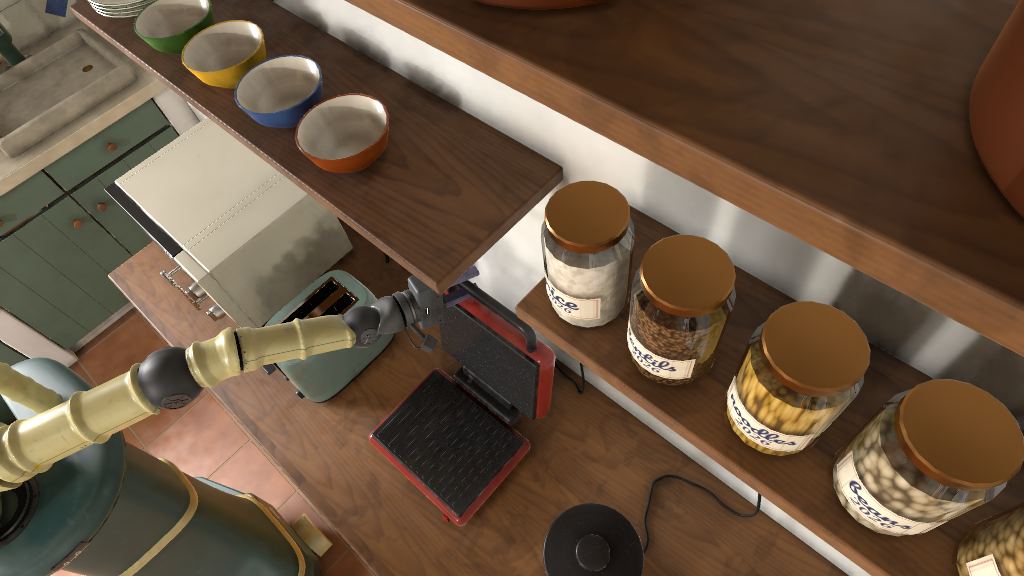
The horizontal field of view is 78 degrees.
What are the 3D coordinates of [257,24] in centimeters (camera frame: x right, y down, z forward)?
(-47.8, -49.5, 119.2)

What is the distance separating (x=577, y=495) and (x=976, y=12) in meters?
1.156

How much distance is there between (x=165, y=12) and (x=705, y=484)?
140.0 cm

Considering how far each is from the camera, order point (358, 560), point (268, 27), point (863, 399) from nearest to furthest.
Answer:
point (863, 399) < point (268, 27) < point (358, 560)

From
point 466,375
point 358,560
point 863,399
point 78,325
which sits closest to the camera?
point 863,399

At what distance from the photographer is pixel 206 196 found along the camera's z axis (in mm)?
1555

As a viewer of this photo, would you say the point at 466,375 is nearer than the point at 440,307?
No

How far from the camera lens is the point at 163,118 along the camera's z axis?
2432 mm

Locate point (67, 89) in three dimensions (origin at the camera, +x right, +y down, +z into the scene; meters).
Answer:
(-1.599, -0.714, 2.284)

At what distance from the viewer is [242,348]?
101.7cm

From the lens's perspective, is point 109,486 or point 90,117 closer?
point 109,486

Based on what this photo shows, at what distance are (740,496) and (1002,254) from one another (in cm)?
115.4

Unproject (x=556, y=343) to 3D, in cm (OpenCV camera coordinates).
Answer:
(5.5, 6.8, 78.4)

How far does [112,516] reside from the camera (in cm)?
138.4

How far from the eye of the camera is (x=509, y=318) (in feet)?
3.791

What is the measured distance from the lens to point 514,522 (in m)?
1.323

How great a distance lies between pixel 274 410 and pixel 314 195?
76.6cm

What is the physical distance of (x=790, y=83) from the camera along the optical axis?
1.107 feet

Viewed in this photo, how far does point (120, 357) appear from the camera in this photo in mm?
2700

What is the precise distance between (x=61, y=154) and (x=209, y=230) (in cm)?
114.4

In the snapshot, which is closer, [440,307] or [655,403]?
[655,403]

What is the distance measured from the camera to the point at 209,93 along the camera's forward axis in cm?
109.5

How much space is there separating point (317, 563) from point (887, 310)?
6.329 feet
